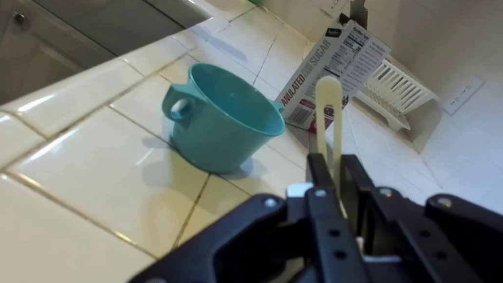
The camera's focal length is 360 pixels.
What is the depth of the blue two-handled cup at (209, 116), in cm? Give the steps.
Real size ≈ 8.6 cm
Opposite edges: (168, 90), (259, 148)
Apparent size = √((259 - 168)² + (148 - 90)²) = 108 px
Depth = focal length × real size / apparent size = 360 × 8.6 / 108 = 28.7 cm
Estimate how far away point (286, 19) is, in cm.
135.7
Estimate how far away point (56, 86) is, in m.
0.275
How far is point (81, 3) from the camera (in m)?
0.771
